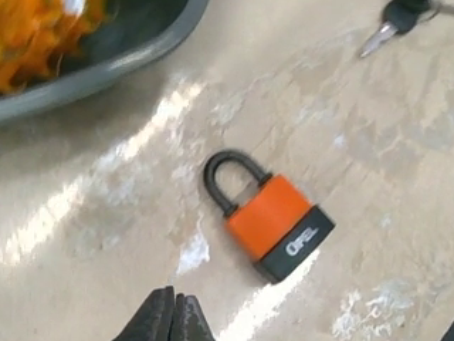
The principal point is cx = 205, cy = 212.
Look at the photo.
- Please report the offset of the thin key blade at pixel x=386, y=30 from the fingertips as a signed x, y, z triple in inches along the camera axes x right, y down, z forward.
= 4.8, -5.4, 7.8
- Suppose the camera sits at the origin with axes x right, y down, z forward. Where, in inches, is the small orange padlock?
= 1.5, 0.3, 11.1
